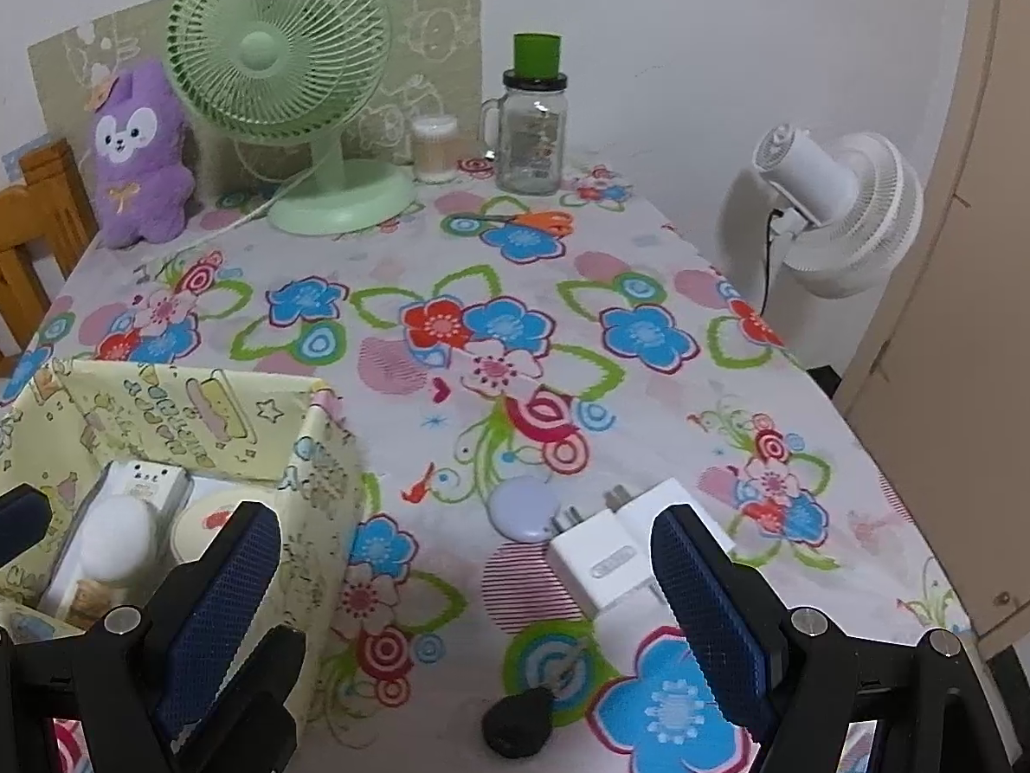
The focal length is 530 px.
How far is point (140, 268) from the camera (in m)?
0.506
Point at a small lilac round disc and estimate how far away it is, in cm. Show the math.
Location: (523, 506)
Edge pixels: (486, 509), (560, 509)
Apparent size = 560 - 486 = 74 px
True size ≈ 4.1 cm
Distance = focal length · true size / apparent size = 530 · 4.1 / 74 = 29.4 cm
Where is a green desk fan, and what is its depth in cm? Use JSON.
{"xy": [284, 60], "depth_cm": 37.3}
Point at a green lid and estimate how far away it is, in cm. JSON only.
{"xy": [537, 55], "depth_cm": 49.1}
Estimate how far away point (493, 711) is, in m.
0.211
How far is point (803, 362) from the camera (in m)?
1.199
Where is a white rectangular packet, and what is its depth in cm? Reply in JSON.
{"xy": [141, 492], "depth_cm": 26.8}
